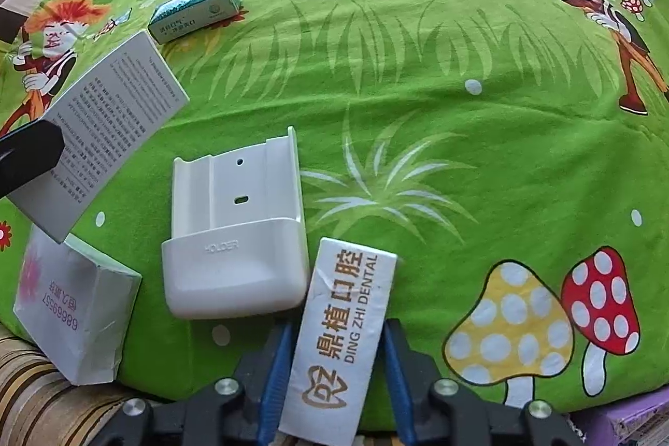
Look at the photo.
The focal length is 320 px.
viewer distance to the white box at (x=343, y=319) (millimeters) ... 115
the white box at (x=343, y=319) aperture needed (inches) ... 1.2
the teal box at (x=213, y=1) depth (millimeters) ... 168
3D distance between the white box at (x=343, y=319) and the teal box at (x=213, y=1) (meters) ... 0.229
